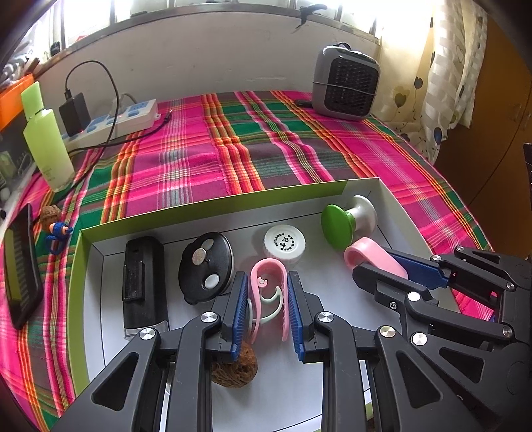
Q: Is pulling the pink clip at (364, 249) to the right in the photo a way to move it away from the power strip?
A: Yes
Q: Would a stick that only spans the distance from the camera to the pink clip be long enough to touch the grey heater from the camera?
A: No
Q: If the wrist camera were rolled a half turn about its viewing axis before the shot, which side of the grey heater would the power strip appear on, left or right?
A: Right
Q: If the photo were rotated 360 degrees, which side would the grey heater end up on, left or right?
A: Right
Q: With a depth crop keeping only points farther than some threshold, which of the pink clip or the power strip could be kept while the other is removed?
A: The power strip
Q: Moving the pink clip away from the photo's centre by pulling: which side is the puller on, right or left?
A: Right
